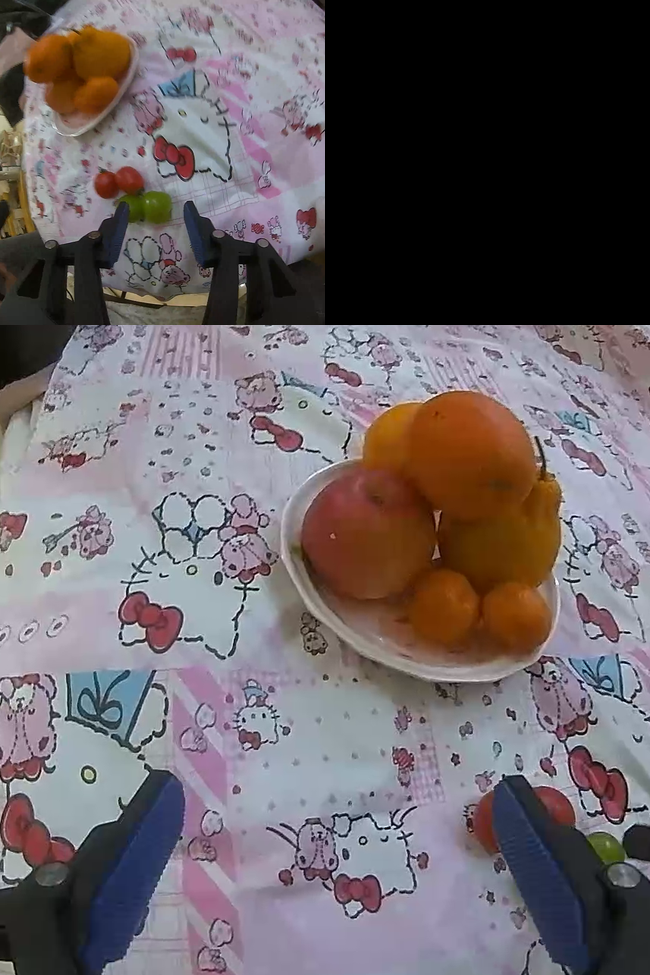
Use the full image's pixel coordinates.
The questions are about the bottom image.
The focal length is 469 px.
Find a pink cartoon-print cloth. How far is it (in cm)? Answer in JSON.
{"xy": [256, 700], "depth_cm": 25.0}
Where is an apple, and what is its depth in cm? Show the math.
Location: (368, 533)
Opposite edges: (324, 488), (411, 583)
Size in the image = sqrt((411 - 324)^2 + (583 - 488)^2) = 129 px
Physical size ≈ 7.5 cm
Distance from the camera = focal length * physical size / size in the image = 469 * 7.5 / 129 = 27.3 cm
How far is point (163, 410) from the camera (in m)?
0.351
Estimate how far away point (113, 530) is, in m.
0.286
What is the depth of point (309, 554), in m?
0.277
